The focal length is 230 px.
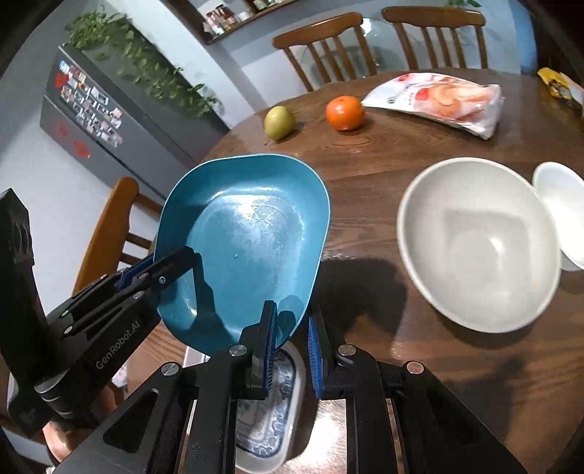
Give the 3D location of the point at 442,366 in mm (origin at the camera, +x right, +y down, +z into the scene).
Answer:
(123, 94, 133)

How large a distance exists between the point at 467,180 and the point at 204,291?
238mm

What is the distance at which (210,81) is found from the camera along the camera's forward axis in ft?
3.178

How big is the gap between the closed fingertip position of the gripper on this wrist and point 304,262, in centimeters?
3.0

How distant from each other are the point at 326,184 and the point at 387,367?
248mm

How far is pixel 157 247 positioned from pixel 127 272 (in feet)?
0.104

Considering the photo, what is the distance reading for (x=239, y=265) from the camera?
154mm

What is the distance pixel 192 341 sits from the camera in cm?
14.0

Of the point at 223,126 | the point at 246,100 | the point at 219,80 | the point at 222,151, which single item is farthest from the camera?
the point at 223,126

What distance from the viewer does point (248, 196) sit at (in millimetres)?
161

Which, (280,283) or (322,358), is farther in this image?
(280,283)

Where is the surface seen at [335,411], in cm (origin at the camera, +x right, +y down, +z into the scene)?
(4.0, 14.0, 15.6)

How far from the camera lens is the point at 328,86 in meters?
0.425

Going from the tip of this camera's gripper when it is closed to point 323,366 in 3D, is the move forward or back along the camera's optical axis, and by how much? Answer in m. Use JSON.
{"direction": "back", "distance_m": 0.058}

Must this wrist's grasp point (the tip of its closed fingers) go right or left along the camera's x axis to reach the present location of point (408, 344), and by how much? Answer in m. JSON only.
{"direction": "right", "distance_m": 0.097}

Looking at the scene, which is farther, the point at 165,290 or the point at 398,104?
the point at 398,104

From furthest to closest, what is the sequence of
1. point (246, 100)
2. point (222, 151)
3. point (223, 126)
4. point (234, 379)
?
point (223, 126), point (246, 100), point (222, 151), point (234, 379)

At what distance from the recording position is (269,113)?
14.00 inches

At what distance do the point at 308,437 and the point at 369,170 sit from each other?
303 millimetres

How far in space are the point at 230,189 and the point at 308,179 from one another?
0.064 meters

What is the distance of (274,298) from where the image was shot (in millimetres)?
139

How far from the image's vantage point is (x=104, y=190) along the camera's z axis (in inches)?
51.13

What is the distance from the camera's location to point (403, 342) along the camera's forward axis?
6.28 inches

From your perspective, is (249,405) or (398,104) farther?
(398,104)

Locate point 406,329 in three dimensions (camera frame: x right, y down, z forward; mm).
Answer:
(98, 67, 164)

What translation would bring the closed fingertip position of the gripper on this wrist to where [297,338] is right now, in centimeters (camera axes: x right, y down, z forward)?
(0.6, 4.9, 7.7)

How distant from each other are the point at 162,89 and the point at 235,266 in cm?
126.0
